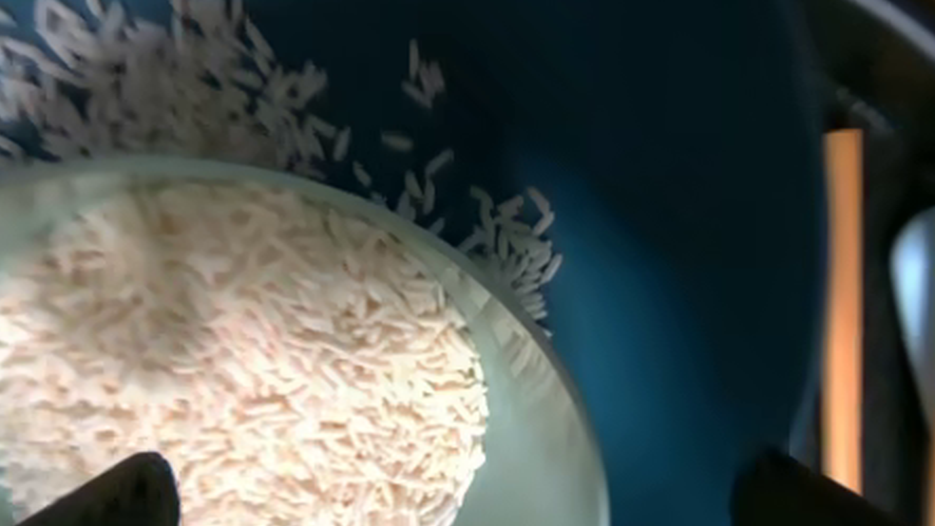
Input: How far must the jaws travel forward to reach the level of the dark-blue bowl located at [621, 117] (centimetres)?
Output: 4.2 cm
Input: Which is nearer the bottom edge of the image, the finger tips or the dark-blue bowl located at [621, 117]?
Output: the finger tips
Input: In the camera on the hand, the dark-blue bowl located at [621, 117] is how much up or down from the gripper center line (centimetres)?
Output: up by 4.1 cm
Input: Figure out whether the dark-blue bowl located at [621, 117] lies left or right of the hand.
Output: right
